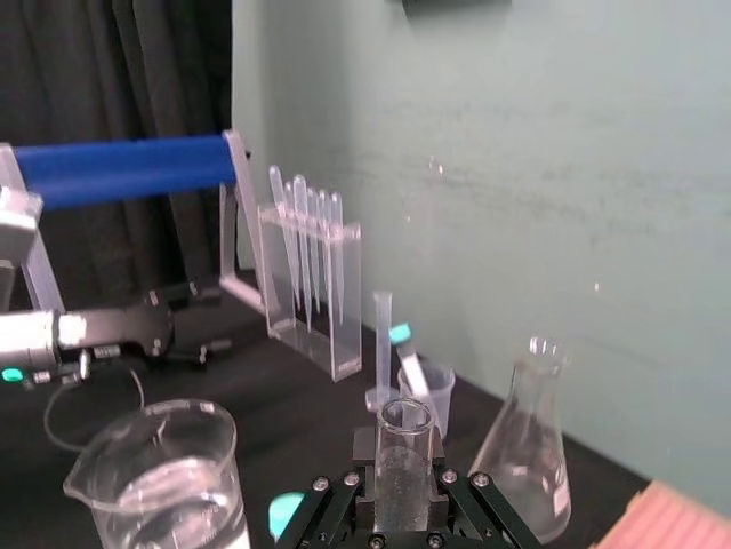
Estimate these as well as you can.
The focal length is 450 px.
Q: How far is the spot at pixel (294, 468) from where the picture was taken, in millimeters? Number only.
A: 427
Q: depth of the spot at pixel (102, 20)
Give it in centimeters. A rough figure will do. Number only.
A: 90
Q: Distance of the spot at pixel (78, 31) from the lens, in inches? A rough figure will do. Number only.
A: 37
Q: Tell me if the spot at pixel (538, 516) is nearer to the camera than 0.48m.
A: yes
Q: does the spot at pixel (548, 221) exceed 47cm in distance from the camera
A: yes
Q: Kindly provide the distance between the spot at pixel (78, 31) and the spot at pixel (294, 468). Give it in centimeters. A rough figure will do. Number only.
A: 101
